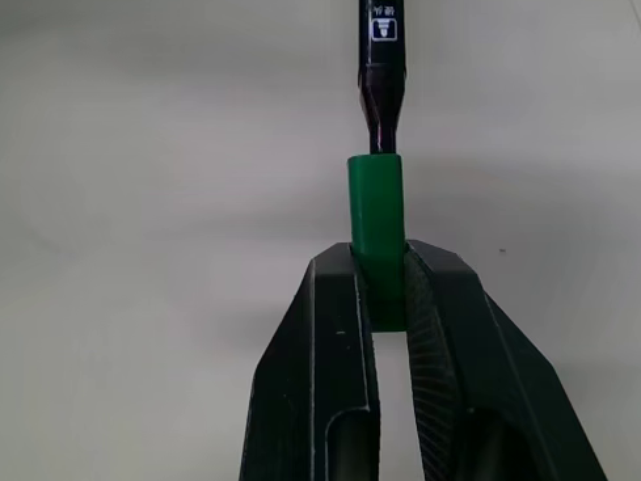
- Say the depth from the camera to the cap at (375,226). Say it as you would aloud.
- ten centimetres
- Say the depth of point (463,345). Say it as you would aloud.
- seven centimetres
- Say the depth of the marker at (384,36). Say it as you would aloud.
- eleven centimetres
